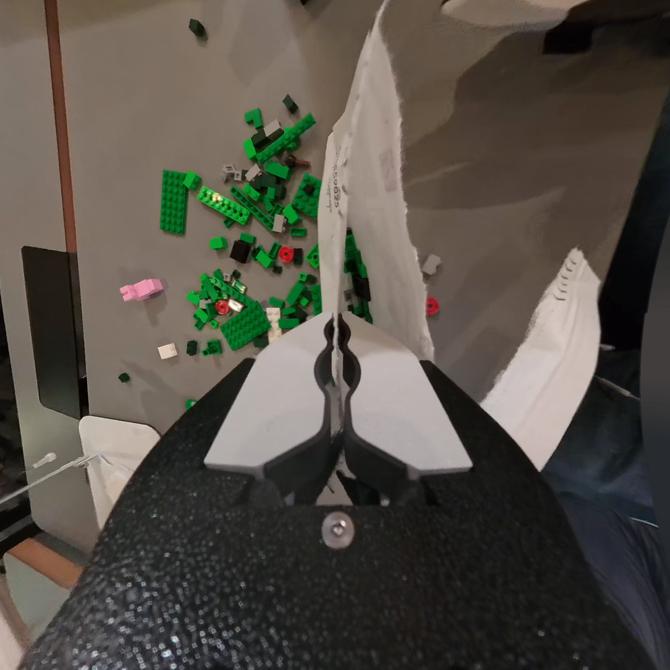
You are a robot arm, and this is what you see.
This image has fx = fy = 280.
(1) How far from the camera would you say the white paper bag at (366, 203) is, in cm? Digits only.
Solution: 9.3
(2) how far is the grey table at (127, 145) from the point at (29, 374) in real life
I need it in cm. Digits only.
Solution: 40.7
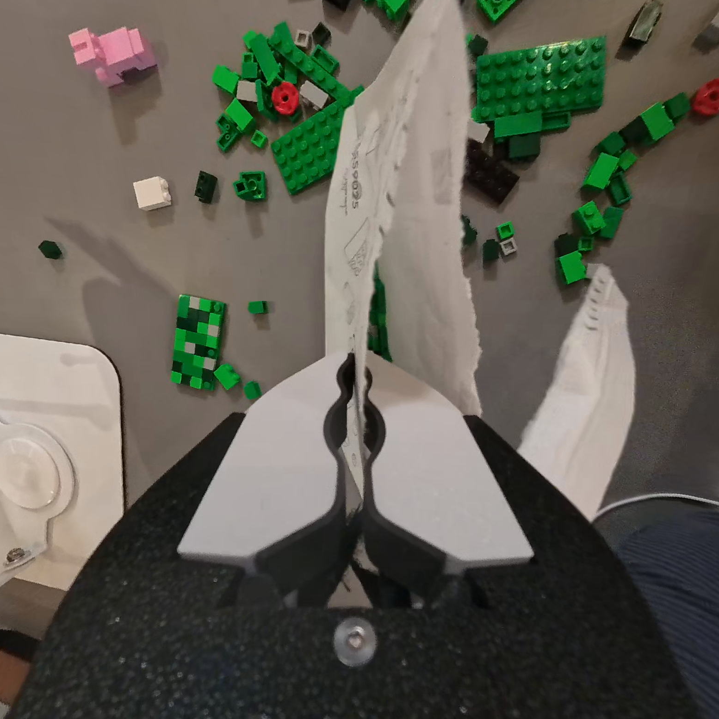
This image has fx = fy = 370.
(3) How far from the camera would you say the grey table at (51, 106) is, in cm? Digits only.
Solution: 26.2
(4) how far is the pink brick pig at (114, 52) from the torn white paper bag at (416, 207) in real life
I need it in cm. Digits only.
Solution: 26.2
